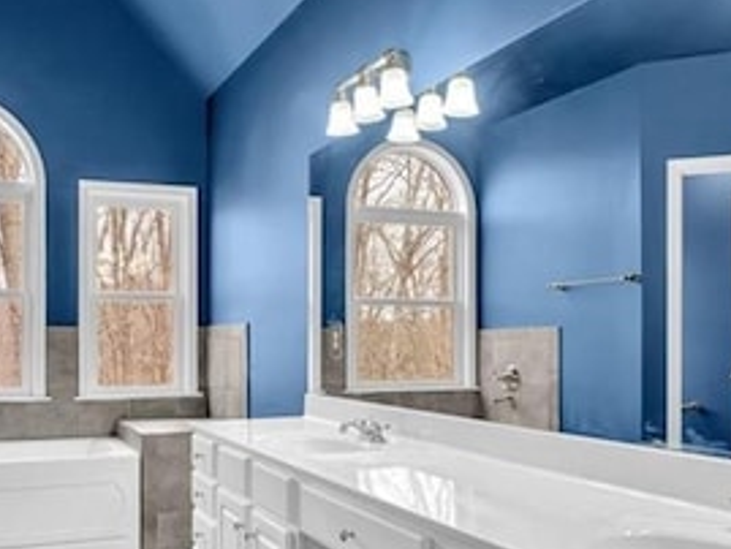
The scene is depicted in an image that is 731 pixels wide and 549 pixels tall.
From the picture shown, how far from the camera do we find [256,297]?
396 cm

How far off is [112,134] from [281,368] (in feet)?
6.32

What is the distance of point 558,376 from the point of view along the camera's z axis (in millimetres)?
2091

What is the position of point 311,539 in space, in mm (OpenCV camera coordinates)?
(-162, 763, 2188)

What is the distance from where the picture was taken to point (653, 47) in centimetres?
186

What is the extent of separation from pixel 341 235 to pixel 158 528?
75.4 inches

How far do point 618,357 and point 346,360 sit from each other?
1.32 metres

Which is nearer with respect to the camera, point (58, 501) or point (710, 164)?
point (710, 164)

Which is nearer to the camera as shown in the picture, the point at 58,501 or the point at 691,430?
the point at 691,430

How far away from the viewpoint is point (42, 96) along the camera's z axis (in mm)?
4430

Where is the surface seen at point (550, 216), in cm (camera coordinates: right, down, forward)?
(47, -14, 215)

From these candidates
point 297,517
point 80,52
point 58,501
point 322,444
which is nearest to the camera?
point 297,517

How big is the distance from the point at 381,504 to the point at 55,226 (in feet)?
10.9

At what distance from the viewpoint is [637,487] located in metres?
1.80

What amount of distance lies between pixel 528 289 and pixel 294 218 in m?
1.54

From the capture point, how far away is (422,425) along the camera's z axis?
8.71 feet

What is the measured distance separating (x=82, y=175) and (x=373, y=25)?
2.26 metres

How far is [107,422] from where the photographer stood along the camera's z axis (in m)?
4.41

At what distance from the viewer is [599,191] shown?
199 centimetres

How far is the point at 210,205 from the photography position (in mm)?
4770

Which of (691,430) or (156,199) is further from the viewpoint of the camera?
(156,199)

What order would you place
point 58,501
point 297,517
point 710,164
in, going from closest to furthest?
point 710,164 → point 297,517 → point 58,501

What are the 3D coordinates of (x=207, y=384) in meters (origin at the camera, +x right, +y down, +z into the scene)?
(-0.97, 0.68, 4.67)
